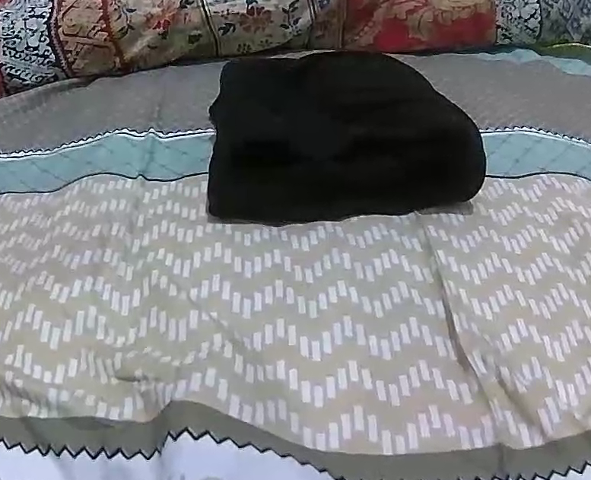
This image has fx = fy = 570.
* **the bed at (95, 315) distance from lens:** 32 centimeters.
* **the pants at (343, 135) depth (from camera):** 41 centimeters.
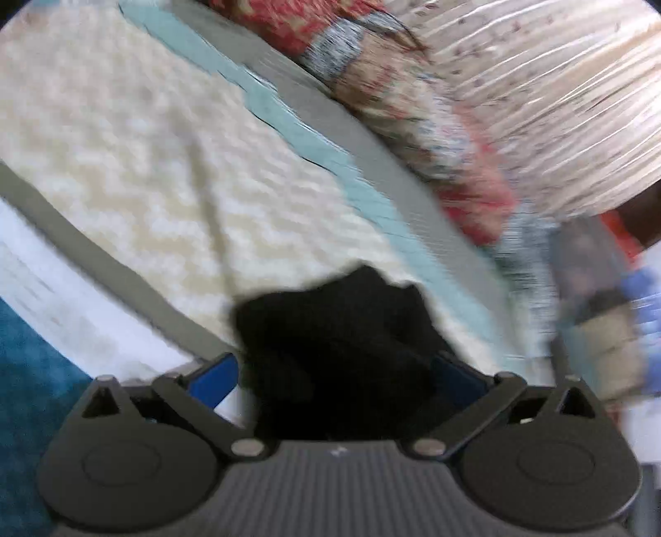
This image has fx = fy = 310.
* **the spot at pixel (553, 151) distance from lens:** 108 centimeters.
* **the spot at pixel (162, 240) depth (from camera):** 16 centimeters.
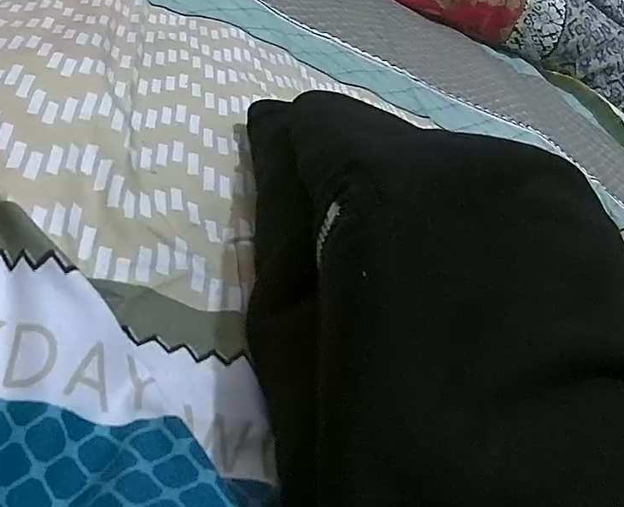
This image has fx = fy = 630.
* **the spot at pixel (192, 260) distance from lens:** 21 centimeters.
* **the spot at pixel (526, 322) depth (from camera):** 18 centimeters.
